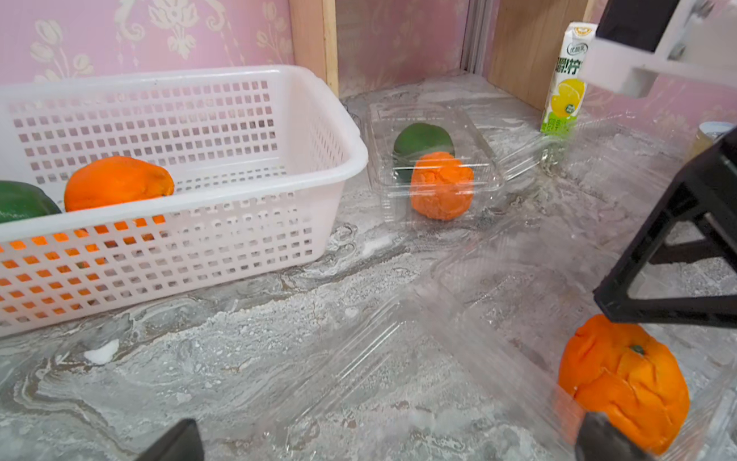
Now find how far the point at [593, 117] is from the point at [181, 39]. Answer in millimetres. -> Approximately 644 millimetres.
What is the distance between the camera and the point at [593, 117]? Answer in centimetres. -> 62.2 centimetres, roughly.
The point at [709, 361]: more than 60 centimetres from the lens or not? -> No.
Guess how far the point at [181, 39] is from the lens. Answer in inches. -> It's roughly 20.5 inches from the lens.
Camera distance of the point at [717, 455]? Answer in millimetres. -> Close to 224 millimetres.
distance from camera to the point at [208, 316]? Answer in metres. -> Looks like 0.312 metres.
